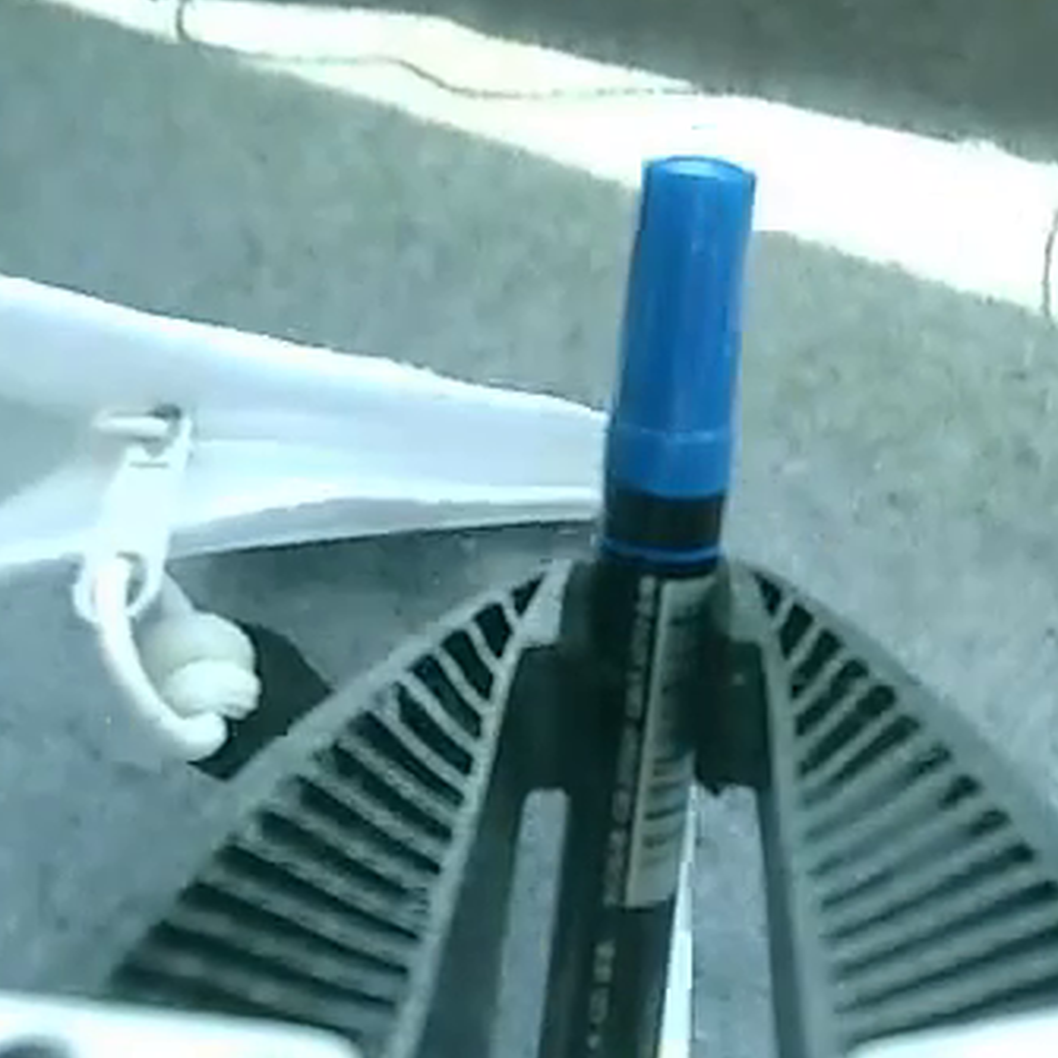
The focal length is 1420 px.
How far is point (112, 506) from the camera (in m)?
0.201
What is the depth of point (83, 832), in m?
0.329
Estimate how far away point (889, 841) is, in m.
0.093
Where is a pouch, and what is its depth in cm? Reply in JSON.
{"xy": [30, 431], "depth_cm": 19.8}
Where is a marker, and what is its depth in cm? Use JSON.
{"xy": [677, 364], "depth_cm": 12.2}
